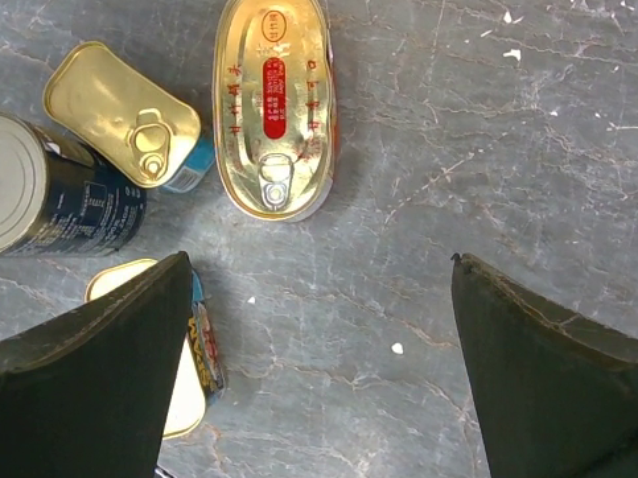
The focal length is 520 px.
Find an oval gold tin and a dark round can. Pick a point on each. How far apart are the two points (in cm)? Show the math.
Oval gold tin: pixel (271, 89), depth ≈ 30.8 cm
Dark round can: pixel (1, 185), depth ≈ 25.1 cm
Gap across the image ≈ 14.0 cm
Depth gap = 30.8 - 25.1 = 5.7 cm
Total distance = √(gap across the image² + depth gap²) = √(14.0² + 5.7²) = 15.1 cm
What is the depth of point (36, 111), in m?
0.367
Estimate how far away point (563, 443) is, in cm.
8.1
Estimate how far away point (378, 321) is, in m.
0.327
